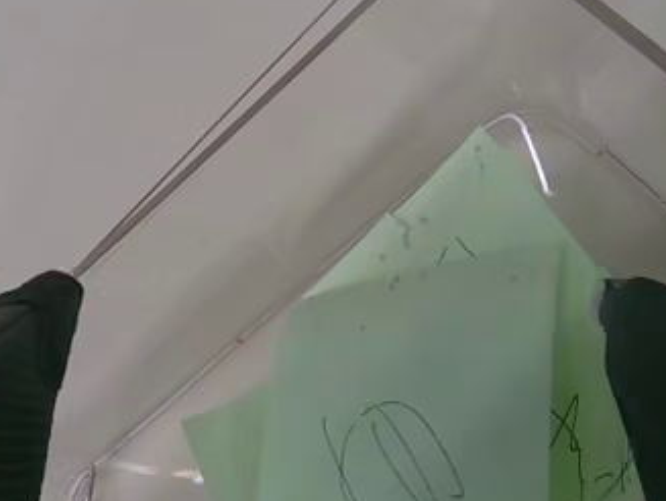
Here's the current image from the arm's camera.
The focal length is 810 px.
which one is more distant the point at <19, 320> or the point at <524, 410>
point at <524, 410>

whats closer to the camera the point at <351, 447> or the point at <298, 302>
point at <351, 447>

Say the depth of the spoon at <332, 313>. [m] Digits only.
no spoon in view

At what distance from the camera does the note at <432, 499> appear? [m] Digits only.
0.127

